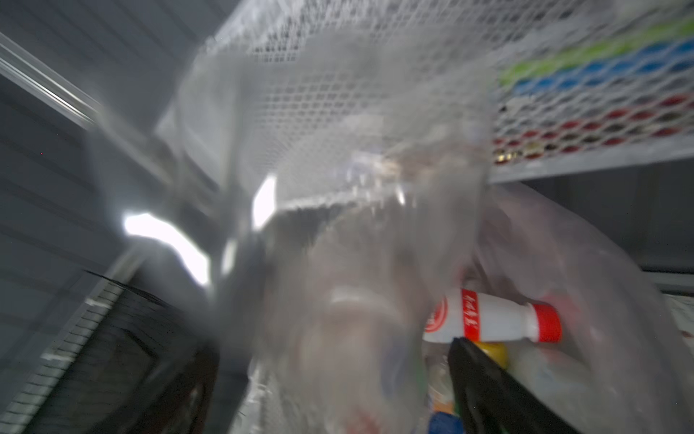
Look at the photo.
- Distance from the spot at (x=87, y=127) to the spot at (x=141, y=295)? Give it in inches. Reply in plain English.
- The distance separating the spot at (x=141, y=295) and the spot at (x=87, y=127) is roughly 13.1 in.
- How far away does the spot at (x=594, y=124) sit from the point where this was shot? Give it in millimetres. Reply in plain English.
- In this image, the depth of the spot at (x=594, y=124) is roughly 87 mm.
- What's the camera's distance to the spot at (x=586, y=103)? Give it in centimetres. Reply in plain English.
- The distance from the camera to the spot at (x=586, y=103) is 9.1 cm.
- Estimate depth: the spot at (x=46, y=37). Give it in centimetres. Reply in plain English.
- Seen from the camera, the spot at (x=46, y=37) lies at a depth of 35.3 cm.
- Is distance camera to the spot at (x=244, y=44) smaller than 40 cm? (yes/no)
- yes
